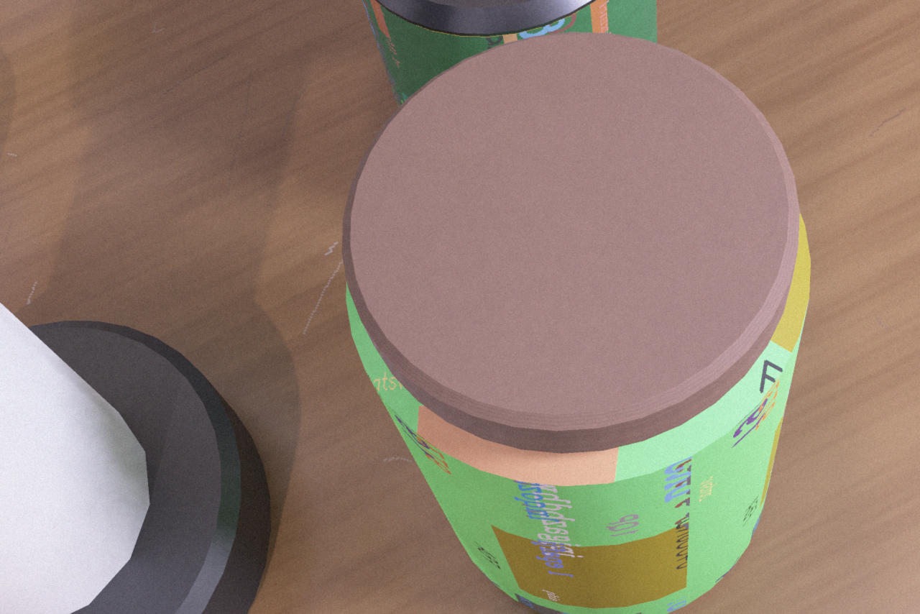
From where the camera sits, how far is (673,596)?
0.30m

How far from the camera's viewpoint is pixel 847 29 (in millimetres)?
394

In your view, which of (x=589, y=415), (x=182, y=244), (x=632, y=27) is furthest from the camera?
(x=182, y=244)

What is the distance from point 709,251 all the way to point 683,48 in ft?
0.67

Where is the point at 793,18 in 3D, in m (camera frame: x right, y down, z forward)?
(0.106, -0.092, 0.399)

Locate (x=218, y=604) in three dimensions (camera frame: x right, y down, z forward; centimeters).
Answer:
(-6.1, 7.5, 31.7)

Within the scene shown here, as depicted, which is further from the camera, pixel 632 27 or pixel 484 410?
pixel 632 27

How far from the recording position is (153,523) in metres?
0.32

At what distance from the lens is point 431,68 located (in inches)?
11.82

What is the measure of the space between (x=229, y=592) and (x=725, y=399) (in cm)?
15.9

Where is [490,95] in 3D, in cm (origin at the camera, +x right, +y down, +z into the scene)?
(0.6, -3.9, 23.2)

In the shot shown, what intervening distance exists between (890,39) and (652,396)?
0.775 ft

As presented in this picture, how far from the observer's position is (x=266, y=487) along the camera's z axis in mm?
348

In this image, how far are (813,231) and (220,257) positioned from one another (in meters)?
0.18

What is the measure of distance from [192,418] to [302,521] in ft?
0.15

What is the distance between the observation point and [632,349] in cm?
20.5

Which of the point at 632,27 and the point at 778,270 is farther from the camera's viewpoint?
the point at 632,27

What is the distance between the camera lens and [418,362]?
21.0 cm

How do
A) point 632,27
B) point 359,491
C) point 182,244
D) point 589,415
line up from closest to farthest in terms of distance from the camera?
point 589,415
point 632,27
point 359,491
point 182,244

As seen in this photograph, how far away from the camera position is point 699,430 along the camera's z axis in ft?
0.71

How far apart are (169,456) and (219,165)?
0.12 meters

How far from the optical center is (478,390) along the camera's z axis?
0.21 m

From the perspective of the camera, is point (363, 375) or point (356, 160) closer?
point (363, 375)
